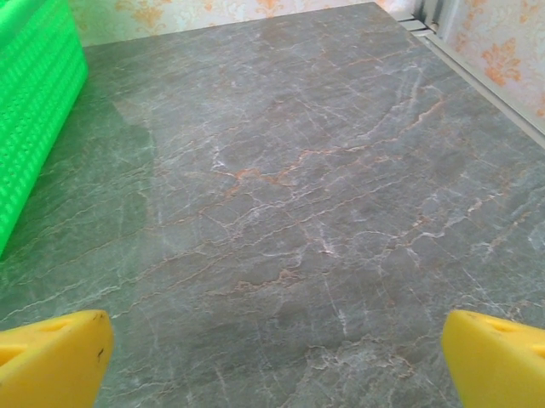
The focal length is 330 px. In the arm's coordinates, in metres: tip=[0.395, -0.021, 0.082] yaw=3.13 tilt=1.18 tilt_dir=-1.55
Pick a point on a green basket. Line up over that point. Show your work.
Green basket: at (43, 59)
Where the gripper would land: (290, 385)
Error right in the picture ≈ -0.163 m
Error up in the picture ≈ 0.191 m
Picture right, in the arm's axes = (cos(yaw), sin(yaw)) = (cos(3.13), sin(3.13)) = (-1.000, 0.012)
Picture up, in the arm's axes = (-sin(yaw), cos(yaw)) = (-0.012, -1.000)
Move = error right × picture right + error up × picture up = -0.163 × (-1.000, 0.012) + 0.191 × (-0.012, -1.000) = (0.161, -0.193) m
New position = tip + move = (0.395, -0.021) + (0.161, -0.193) = (0.556, -0.214) m
Length of the move = √(0.161² + (-0.193)²) = 0.251 m
Lined up already (within 0.02 m)? 0.251 ≥ 0.02, so no
